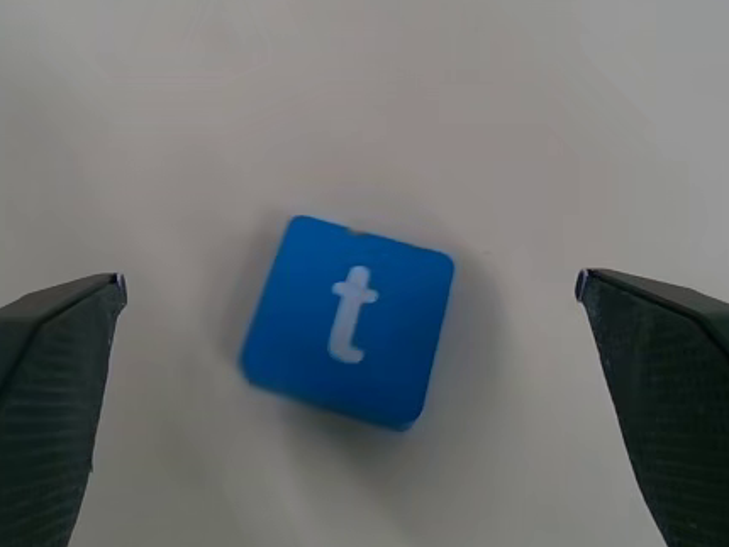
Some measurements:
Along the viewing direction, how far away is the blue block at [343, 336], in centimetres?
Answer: 12.0 cm.
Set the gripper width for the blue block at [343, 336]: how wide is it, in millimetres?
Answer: 33 mm.
